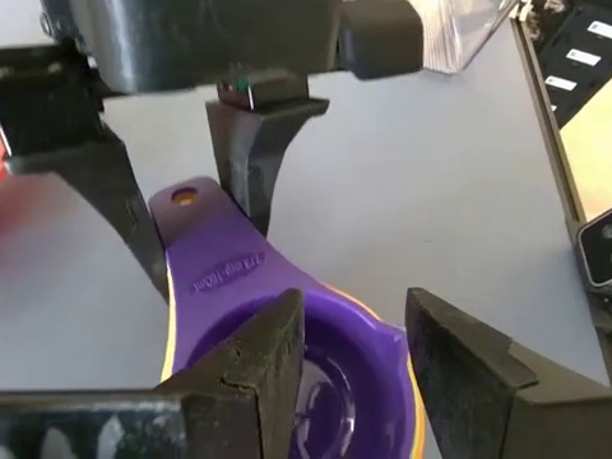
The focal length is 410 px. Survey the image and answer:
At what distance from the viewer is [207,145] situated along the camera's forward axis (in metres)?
0.256

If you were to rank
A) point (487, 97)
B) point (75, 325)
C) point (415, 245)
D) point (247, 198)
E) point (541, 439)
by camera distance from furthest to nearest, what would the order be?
1. point (487, 97)
2. point (415, 245)
3. point (75, 325)
4. point (247, 198)
5. point (541, 439)

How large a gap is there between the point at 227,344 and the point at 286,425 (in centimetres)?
2.3

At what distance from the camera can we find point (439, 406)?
3.27 inches

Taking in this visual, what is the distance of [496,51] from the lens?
0.394m

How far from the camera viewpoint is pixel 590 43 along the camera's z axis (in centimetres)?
57.7

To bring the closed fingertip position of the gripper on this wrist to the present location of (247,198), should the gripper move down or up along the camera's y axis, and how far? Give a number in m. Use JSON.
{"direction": "up", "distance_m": 0.032}

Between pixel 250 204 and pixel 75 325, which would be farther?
pixel 75 325

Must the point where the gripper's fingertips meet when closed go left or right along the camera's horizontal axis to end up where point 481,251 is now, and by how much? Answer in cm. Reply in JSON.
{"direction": "right", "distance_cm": 9.7}

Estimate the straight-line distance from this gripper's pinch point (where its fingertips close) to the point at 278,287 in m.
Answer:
0.036

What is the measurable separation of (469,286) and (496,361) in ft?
0.615

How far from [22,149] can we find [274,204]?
0.143 meters

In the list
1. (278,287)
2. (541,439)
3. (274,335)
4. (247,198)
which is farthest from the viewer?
(247,198)

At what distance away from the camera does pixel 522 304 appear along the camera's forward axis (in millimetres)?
242

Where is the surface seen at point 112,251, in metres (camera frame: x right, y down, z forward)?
(-0.096, 0.011, 0.207)

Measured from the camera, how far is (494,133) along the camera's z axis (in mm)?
323

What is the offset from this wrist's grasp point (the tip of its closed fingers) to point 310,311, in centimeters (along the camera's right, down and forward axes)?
(-1.2, 0.8, 3.3)

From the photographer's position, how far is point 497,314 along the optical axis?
0.769ft

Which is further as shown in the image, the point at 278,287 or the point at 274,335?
the point at 278,287

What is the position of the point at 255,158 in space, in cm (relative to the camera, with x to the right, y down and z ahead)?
(-1.8, -2.6, 15.4)

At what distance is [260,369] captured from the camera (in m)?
0.064

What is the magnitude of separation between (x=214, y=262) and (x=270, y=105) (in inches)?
2.27

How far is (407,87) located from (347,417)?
0.268 metres

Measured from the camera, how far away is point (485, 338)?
0.074 metres

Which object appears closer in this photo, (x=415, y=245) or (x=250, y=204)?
(x=250, y=204)

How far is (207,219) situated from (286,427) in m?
0.091

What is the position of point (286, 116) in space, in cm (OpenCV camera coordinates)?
(-0.7, -4.0, 14.6)
